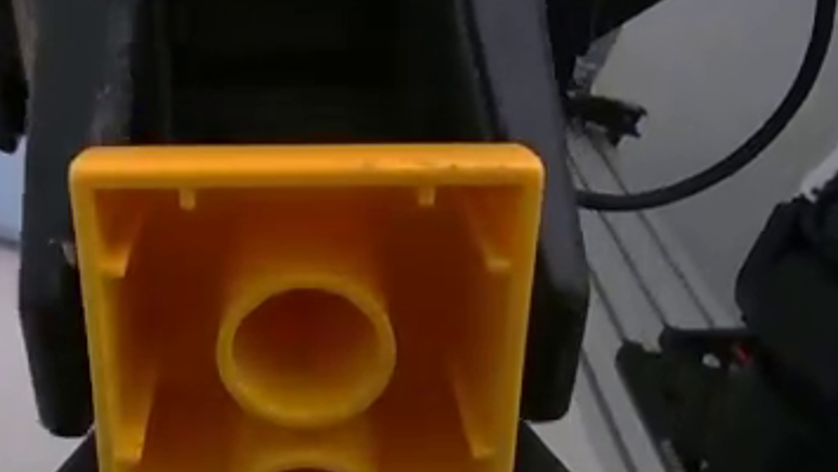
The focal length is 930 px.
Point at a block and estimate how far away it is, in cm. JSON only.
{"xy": [305, 263], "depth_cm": 6.6}
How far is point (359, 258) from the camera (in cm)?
6.8
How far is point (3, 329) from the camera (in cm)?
45.9
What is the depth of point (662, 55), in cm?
86.6
